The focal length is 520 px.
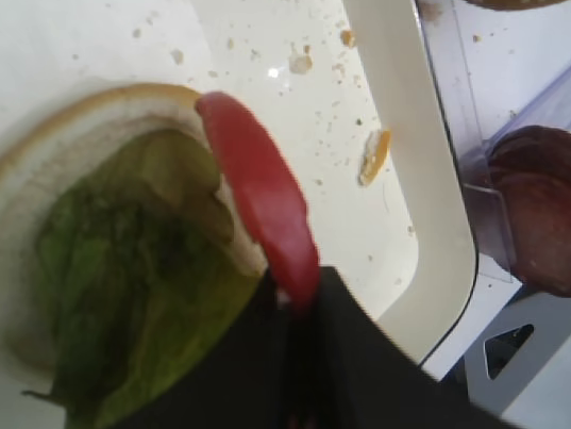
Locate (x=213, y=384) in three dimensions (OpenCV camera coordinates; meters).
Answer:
(-0.010, 0.023, 0.072)

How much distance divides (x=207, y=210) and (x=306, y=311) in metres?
0.055

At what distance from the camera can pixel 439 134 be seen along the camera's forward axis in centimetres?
19.2

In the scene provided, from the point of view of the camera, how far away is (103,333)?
0.113m

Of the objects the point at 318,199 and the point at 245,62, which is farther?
the point at 318,199

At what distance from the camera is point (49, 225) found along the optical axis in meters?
0.122

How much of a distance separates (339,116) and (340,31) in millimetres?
30

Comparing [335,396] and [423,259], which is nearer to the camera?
[335,396]

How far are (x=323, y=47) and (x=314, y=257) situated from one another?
103mm

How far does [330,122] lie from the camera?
0.618ft

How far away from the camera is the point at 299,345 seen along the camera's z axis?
0.105 metres

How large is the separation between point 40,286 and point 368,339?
8.2 centimetres

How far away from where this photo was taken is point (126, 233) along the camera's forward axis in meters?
0.123

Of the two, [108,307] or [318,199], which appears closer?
[108,307]

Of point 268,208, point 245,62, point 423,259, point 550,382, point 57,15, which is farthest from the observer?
point 550,382

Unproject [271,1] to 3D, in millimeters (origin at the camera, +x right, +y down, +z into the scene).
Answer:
(-4, -67, 162)

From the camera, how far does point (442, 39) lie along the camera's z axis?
20.2cm

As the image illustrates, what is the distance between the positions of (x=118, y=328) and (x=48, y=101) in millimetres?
60

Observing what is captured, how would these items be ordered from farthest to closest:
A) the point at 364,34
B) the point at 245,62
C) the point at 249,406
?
the point at 364,34, the point at 245,62, the point at 249,406

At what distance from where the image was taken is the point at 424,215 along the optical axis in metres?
0.222

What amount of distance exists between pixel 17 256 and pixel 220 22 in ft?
0.277

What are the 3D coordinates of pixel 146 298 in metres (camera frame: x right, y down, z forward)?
(-0.034, 0.020, 0.130)

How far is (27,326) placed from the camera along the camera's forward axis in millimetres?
137
